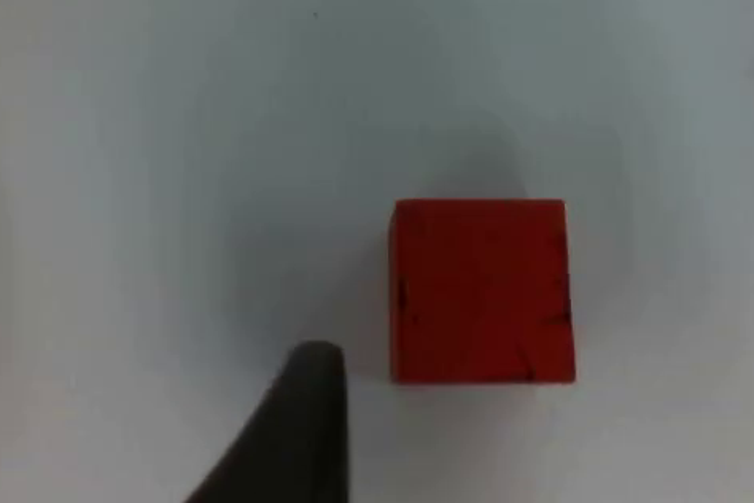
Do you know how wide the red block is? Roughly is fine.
5 cm.
